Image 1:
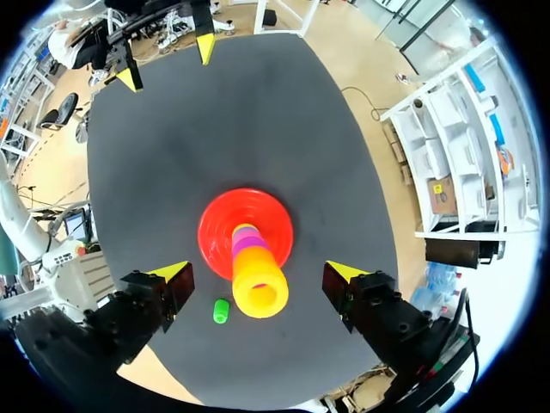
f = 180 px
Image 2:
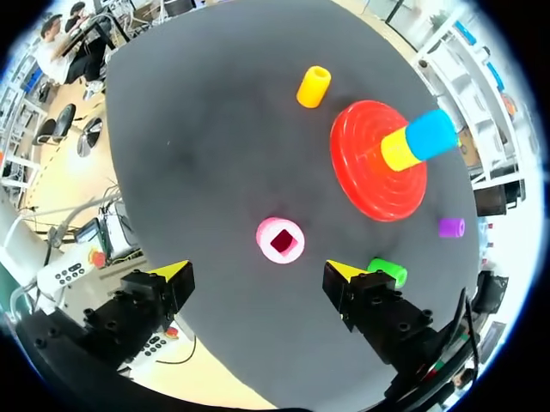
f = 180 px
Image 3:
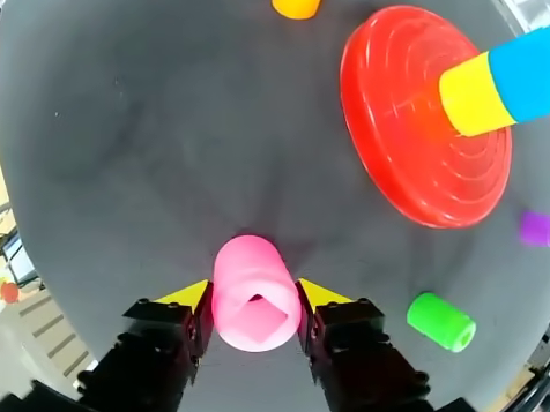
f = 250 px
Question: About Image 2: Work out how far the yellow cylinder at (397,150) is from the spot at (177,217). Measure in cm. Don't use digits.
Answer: twenty-six centimetres

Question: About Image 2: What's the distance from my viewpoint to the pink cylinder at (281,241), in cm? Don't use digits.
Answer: fourteen centimetres

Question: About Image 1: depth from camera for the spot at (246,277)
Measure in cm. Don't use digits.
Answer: nine centimetres

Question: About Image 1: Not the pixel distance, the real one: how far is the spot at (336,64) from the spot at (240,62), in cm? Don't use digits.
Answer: one hundred fifty-one centimetres

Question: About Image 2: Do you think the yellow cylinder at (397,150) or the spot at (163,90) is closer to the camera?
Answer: the yellow cylinder at (397,150)

